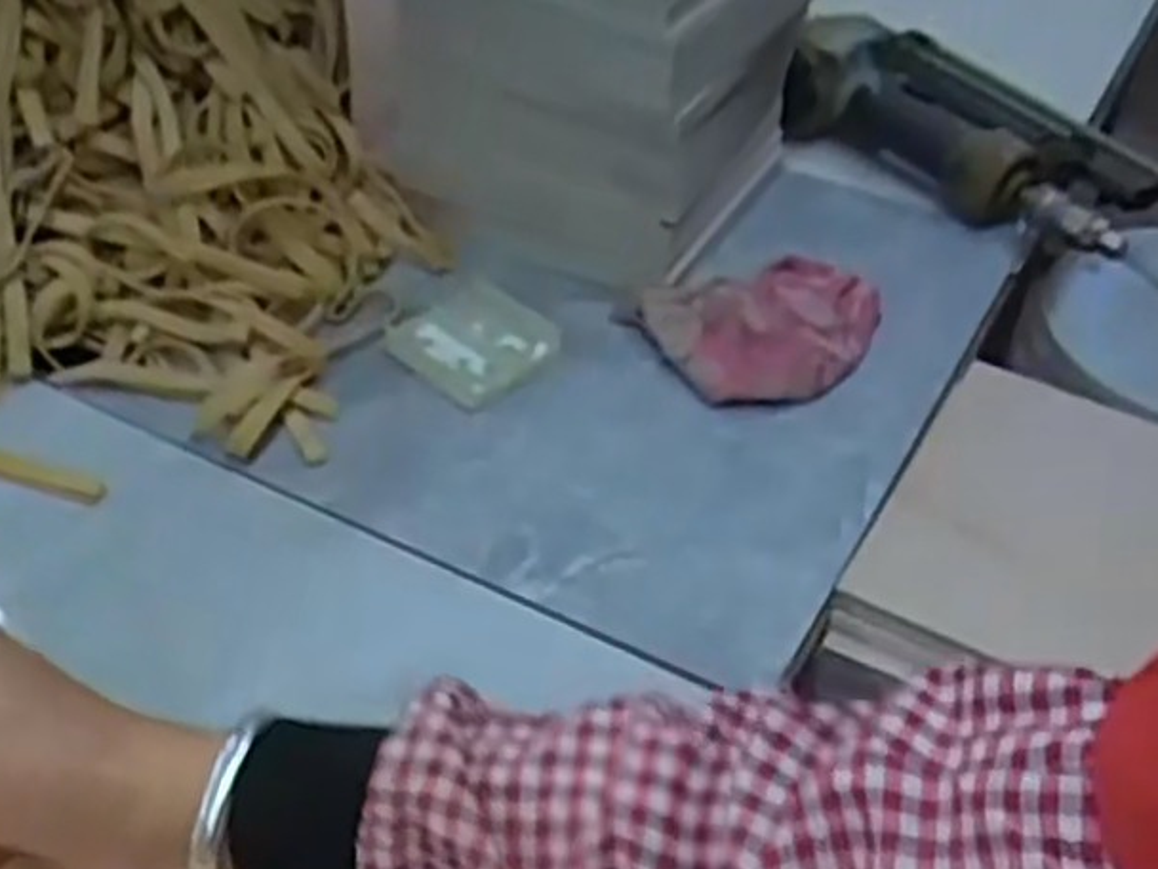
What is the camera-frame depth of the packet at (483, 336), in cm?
70.1
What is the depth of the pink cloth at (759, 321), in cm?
70.1
